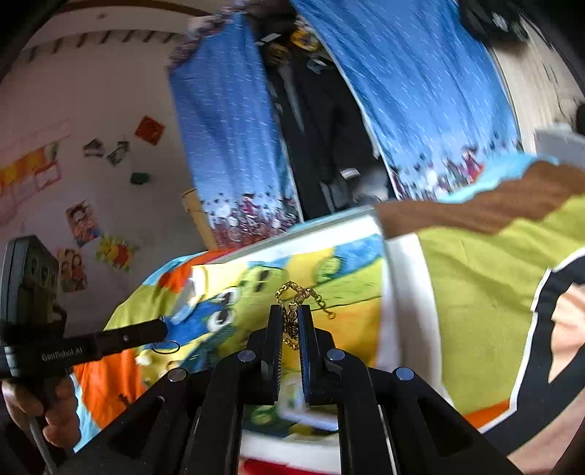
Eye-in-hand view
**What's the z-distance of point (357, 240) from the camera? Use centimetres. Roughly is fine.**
27 cm

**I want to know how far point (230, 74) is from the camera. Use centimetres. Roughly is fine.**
78 cm

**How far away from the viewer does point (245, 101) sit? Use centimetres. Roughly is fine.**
84 cm

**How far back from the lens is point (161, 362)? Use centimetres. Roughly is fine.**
29 cm

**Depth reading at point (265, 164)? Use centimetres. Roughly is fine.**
97 cm

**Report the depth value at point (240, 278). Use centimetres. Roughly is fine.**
37 cm

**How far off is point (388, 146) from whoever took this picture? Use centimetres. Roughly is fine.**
72 cm

